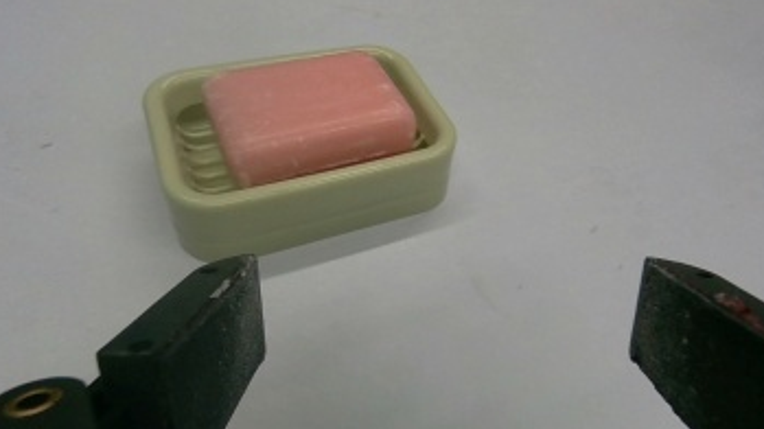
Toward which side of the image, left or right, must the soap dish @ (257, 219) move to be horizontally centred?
Right
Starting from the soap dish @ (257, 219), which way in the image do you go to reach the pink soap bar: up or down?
Up
